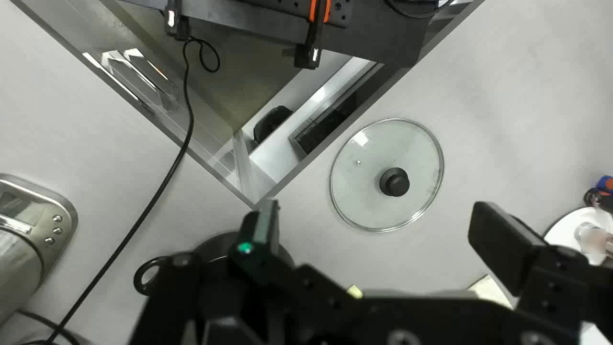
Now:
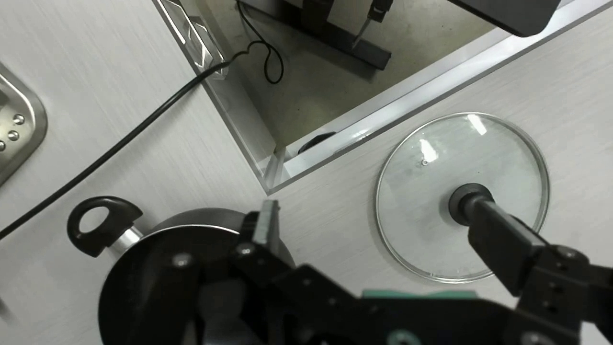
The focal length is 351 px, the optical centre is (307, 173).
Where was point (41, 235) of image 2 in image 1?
[99, 287]
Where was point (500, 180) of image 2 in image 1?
[410, 161]
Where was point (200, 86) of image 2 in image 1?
[185, 154]
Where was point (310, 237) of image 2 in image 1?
[294, 230]
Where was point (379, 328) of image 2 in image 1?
on the gripper
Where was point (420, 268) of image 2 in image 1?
[372, 228]
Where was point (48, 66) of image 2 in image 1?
[62, 172]
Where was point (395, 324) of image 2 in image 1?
on the gripper
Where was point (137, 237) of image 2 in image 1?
hidden
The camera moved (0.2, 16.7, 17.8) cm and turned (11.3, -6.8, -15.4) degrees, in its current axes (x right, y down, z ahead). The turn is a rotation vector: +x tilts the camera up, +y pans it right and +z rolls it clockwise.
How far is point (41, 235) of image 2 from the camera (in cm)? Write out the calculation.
Match in image 1: (99, 287)
Lens distortion: small
With the camera's turn undone = (99, 287) rotated by (-11.3, 6.8, 15.4) degrees = (108, 302)
Disparity in x = 108 − 41 = 67 px
Pixels from centre = 108 − 307 = -199 px
Depth = (focal length × move right − pixels from centre × move ahead) ÷ disparity = (351 × 0.2 − (-199) × 17.8) ÷ 67 = (70.2 − (-3542.2)) ÷ 67 = 3612.4 ÷ 67 = 53.9 cm
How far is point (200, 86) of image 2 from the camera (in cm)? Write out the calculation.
Match in image 1: (185, 154)
Lens distortion: small
With the camera's turn undone = (185, 154) rotated by (-11.3, 6.8, 15.4) degrees = (230, 197)
Disparity in y = 197 − 86 = 111 px
Pixels from centre = 197 − 173 = 24 px
Depth = (focal length × move down − pixels from centre × move ahead) ÷ disparity = (351 × 16.7 − 24 × 17.8) ÷ 111 = (5861.7 − 427.2) ÷ 111 = 5434.5 ÷ 111 = 49.0 cm
